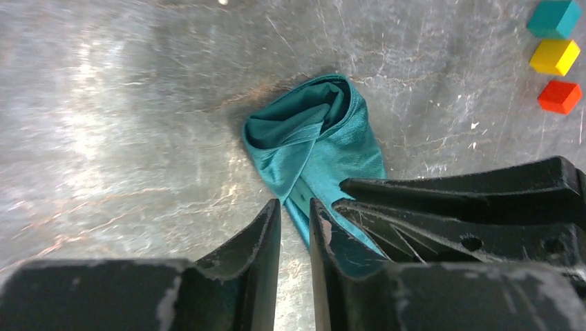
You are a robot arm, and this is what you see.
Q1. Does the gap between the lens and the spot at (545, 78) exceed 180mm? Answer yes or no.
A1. yes

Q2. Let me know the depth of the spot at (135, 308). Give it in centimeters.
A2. Approximately 3.0cm.

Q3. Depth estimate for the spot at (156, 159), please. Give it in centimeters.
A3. Close to 18.3cm.

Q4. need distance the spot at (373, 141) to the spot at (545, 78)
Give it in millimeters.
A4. About 246mm apart.

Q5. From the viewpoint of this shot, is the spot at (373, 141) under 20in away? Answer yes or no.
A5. yes

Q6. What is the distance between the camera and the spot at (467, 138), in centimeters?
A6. 30.8cm or so.

